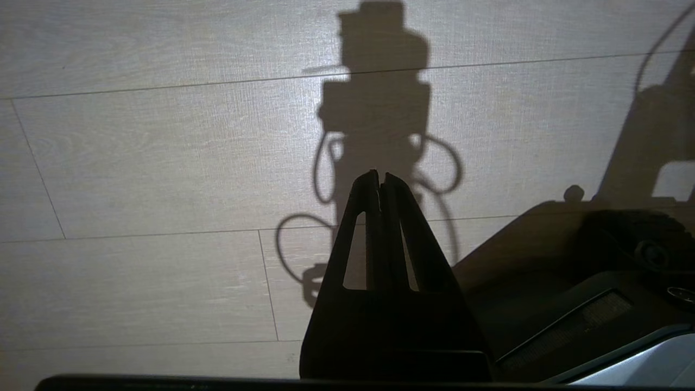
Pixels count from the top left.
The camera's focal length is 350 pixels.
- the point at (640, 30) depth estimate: 39.6 cm
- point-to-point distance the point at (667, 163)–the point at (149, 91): 65.8 cm
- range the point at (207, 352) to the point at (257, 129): 38.3 cm
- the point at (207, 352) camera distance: 57.6 cm
